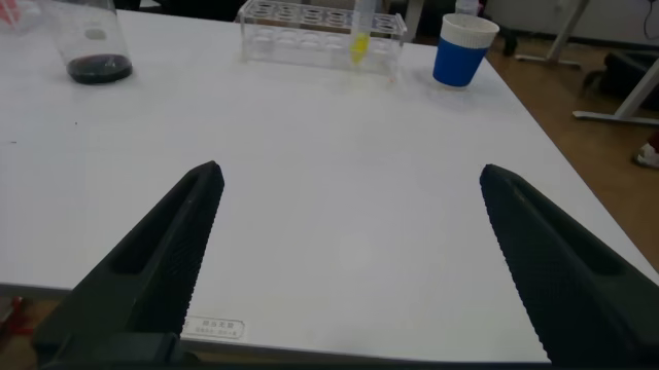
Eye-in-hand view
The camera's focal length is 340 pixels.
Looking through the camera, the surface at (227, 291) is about 0.24 m away.
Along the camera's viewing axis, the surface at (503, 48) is 2.88 m out.
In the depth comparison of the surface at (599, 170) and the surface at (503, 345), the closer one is the surface at (503, 345).
